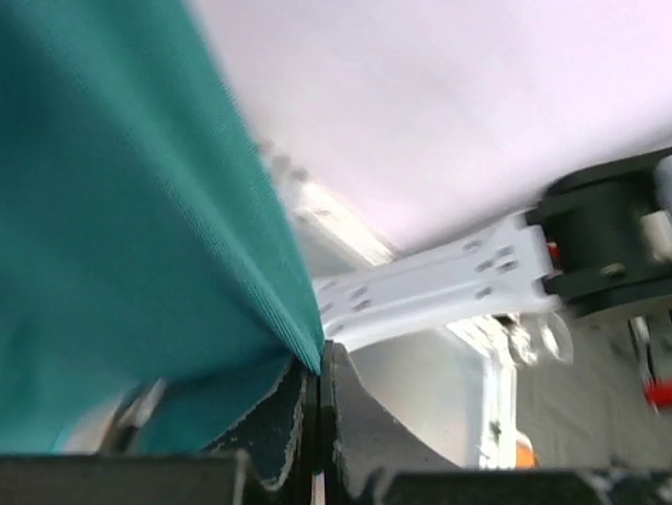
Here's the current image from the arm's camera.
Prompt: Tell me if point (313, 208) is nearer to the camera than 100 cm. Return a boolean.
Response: True

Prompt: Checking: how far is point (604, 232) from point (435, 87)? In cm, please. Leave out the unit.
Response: 32.7

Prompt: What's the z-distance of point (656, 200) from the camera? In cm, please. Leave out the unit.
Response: 33.5

